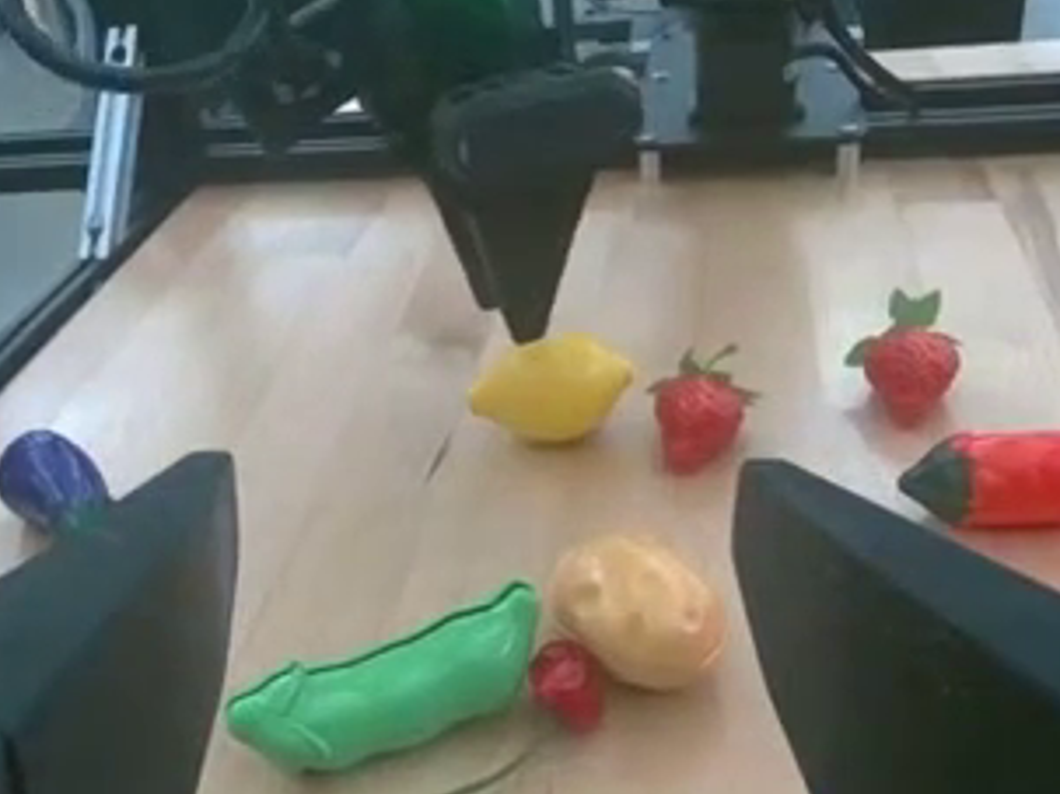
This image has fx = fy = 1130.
The object referred to as the tan potato seen at [634, 603] is roughly 5.2 cm long.
From one end to the other, the pea pod seen at [330, 715] is roughly 8.7 cm.
Of the tan potato seen at [634, 603] and the yellow lemon seen at [547, 393], the one in front from the camera's view is the tan potato.
The depth of the pea pod seen at [330, 715] is 31.3 cm.
The tan potato seen at [634, 603] is approximately 3.7 cm in width.
The estimated distance from the red strawberry seen at [914, 358] to the tan potato seen at [634, 603] is 17.4 cm.
A gripper closing on the yellow lemon seen at [547, 393] needs an opening of about 4.5 cm.
